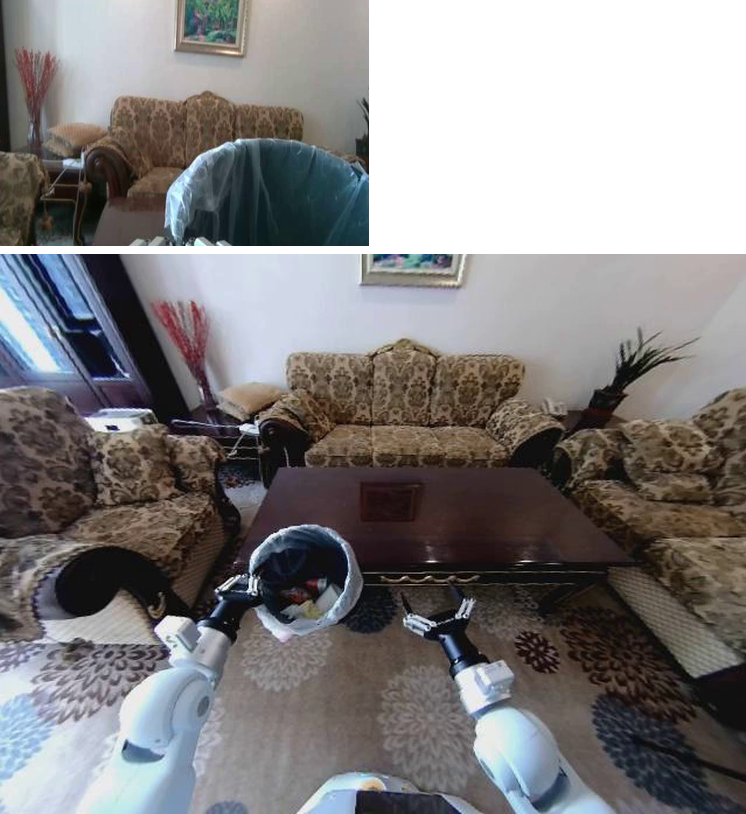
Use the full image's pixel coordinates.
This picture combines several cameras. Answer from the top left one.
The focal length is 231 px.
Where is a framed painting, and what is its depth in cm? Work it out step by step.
Position in the image: (211, 19)
Edges: (176, 18), (248, 21)
Size in pixels = √((248 - 176)² + (21 - 18)²) = 72 px
Actual size ≈ 81.2 cm
Depth = focal length · actual size / size in pixels = 231 · 81.2 / 72 = 260.5 cm
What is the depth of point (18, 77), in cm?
249.4
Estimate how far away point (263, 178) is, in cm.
31.0
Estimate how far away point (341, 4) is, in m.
2.678
